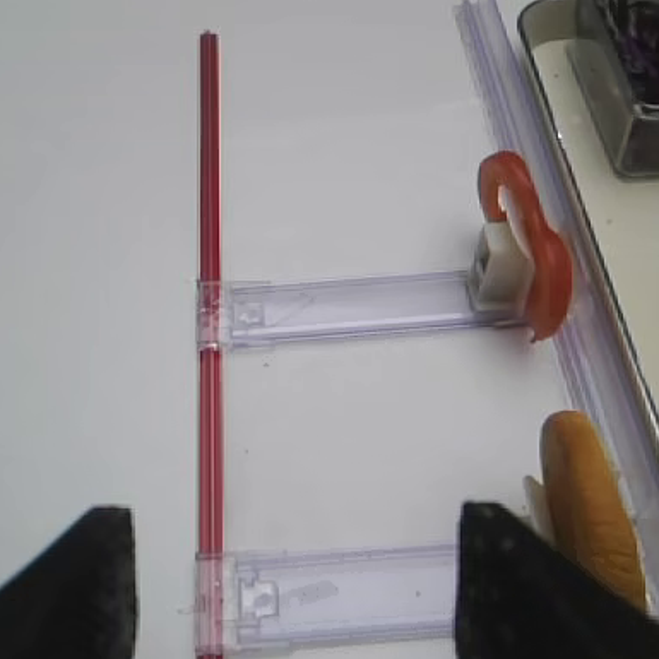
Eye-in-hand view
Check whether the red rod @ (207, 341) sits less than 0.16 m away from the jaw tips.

No.

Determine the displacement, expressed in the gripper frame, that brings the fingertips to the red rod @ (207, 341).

Left by 0.038 m, then down by 0.064 m, then forward by 0.276 m.

